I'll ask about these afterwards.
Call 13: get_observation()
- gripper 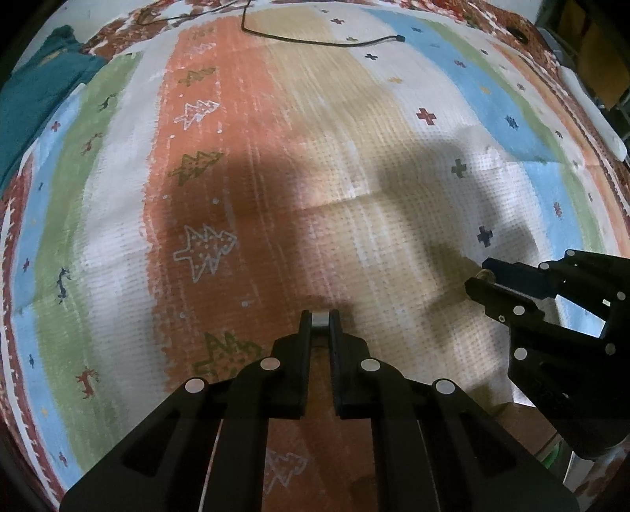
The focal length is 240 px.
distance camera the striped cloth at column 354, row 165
15.2 centimeters
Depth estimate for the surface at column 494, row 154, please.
16.4 centimeters
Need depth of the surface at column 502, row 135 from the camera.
17.4 centimeters
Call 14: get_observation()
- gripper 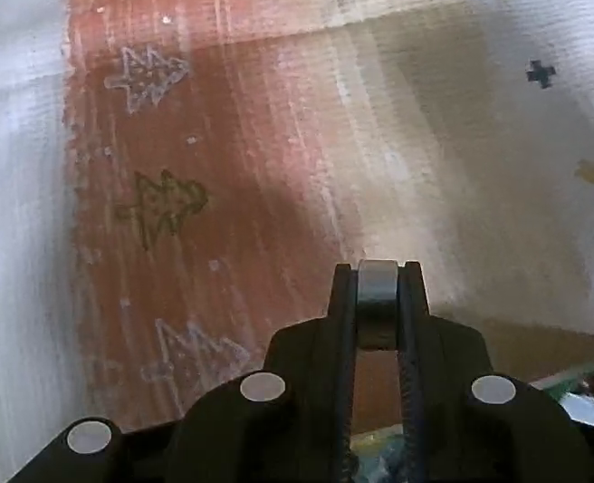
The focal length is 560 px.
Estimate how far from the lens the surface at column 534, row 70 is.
24.6 centimeters
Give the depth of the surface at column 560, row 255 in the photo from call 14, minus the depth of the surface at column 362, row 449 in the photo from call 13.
11.5 centimeters
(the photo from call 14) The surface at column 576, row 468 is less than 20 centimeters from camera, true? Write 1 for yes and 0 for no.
1
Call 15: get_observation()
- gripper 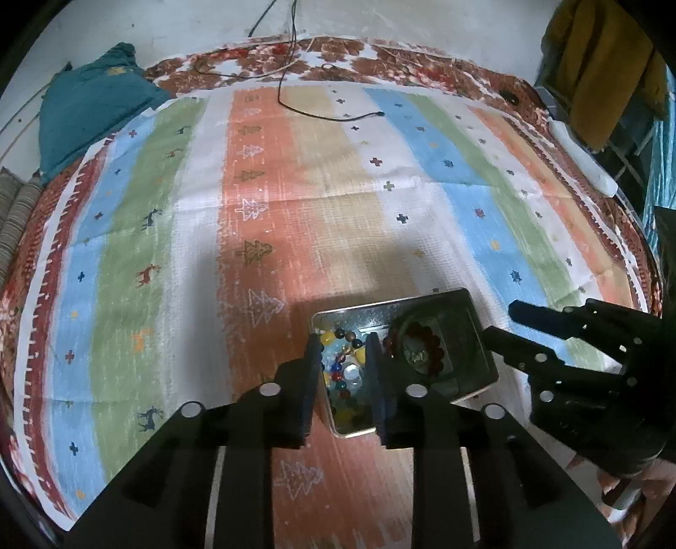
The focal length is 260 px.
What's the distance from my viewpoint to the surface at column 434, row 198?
35.1 centimeters
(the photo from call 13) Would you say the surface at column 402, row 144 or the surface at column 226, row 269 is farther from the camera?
the surface at column 402, row 144
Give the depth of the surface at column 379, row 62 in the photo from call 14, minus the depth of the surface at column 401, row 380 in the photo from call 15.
16.4 centimeters
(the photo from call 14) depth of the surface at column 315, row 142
24.1 centimeters
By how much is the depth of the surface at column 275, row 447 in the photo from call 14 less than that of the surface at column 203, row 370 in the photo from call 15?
12.2 centimeters
